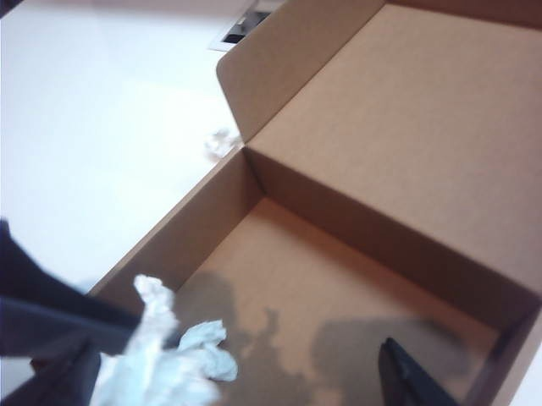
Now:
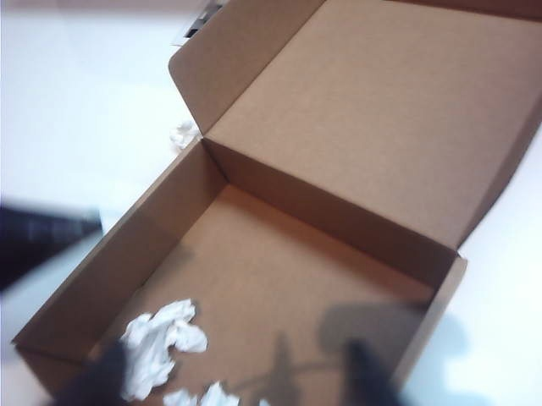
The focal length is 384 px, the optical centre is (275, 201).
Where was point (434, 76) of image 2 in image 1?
[505, 95]
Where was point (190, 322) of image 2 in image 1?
[219, 346]
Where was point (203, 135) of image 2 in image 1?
[245, 144]
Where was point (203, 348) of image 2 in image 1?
[233, 377]
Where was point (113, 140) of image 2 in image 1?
[143, 143]
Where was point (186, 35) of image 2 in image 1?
[224, 40]
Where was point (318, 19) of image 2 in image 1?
[373, 28]
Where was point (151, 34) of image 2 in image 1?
[187, 36]
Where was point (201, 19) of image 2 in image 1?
[239, 25]
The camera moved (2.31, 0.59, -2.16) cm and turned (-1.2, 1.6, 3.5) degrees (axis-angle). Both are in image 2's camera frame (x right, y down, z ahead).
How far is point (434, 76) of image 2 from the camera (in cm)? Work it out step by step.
In image 1: (505, 95)
Lens distortion: small
Without the rotation = (505, 95) rotated by (1.2, -1.6, -3.5) degrees = (485, 75)
Disparity in x = 485 - 434 = 51 px
Pixels from centre = 485 - 275 = 210 px
Depth = (focal length * move right - pixels from centre * move ahead) / disparity = (384 * 2.31 - 210 * (-2.16)) / 51 = (887.04 - (-453.6)) / 51 = 1340.64 / 51 = 26.3 cm
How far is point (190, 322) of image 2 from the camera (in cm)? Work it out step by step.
In image 1: (219, 346)
Lens distortion: small
Without the rotation = (219, 346) rotated by (1.2, -1.6, -3.5) degrees = (217, 341)
Disparity in x = 217 - 190 = 27 px
Pixels from centre = 217 - 275 = -58 px
Depth = (focal length * move right - pixels from centre * move ahead) / disparity = (384 * 2.31 - (-58) * (-2.16)) / 27 = (887.04 - 125.28) / 27 = 761.76 / 27 = 28.2 cm
